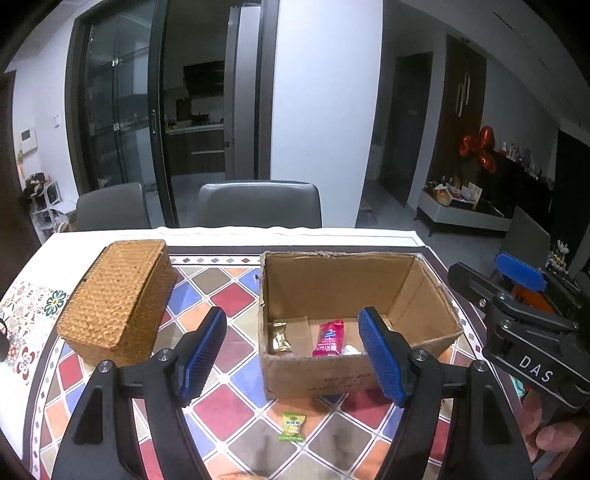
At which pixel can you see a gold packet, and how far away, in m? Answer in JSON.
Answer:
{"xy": [279, 336], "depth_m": 0.340}

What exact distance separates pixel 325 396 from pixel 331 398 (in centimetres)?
1.0

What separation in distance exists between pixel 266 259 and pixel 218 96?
346.4cm

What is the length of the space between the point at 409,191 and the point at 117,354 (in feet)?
9.745

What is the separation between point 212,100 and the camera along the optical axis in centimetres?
269.4

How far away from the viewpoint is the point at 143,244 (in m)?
0.383

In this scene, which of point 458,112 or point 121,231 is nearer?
point 121,231

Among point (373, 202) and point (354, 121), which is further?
point (373, 202)

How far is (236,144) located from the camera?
1350mm

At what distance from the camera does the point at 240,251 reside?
538 mm

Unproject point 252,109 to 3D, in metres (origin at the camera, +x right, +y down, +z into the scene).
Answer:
(-0.233, -0.827, 1.132)

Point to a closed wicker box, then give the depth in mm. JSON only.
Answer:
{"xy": [118, 299], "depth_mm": 270}

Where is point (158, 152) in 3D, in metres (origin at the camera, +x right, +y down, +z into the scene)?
(-0.870, -0.638, 1.186)

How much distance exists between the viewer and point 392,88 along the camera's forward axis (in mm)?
2486

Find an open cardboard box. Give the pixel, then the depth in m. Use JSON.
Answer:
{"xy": [354, 281], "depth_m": 0.326}

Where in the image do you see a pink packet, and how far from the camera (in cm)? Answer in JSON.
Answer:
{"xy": [329, 338], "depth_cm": 31.1}

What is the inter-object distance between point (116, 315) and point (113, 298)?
0.136 ft

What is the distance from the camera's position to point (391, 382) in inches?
2.84

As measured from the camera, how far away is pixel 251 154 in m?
1.303

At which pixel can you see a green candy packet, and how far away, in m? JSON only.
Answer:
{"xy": [293, 427], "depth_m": 0.225}

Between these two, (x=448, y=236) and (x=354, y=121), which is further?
(x=448, y=236)

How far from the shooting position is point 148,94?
0.936 m
